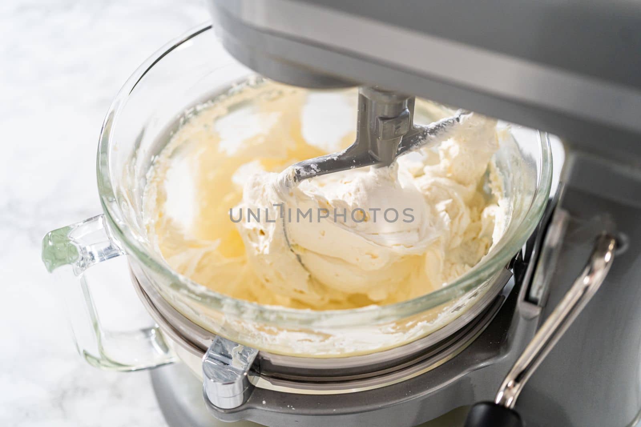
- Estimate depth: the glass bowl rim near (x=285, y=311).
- The depth is 50.3 centimeters.
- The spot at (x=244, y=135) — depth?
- Estimated at 72.9 centimeters.
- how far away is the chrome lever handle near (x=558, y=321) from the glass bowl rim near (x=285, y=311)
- Best guess: 13.4 centimeters.
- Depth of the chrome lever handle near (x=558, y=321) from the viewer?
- Roughly 47.3 centimeters.
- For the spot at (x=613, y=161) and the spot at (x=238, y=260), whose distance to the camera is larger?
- The spot at (x=238, y=260) is deeper.
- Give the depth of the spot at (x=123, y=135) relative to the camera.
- About 60.9 centimeters from the camera.
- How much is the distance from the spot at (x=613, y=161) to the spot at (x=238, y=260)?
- Straight line: 31.7 centimeters.
